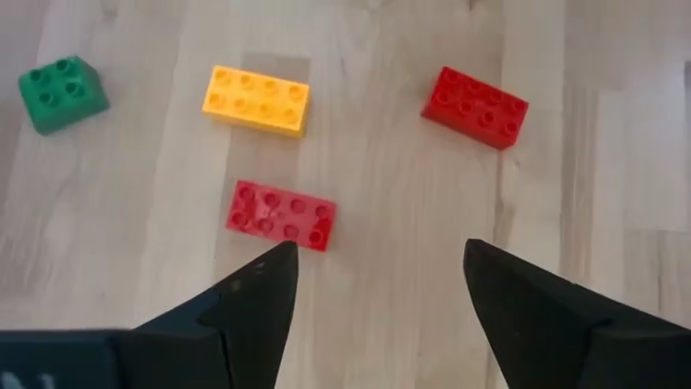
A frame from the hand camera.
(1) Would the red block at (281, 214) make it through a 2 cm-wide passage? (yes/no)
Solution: No
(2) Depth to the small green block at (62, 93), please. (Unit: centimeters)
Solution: 21.9 cm
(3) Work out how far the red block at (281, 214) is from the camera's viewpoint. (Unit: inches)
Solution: 8.6 in
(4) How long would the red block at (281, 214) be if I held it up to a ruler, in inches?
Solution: 2.5 in
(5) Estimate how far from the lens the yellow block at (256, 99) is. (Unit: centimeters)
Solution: 22.3 cm
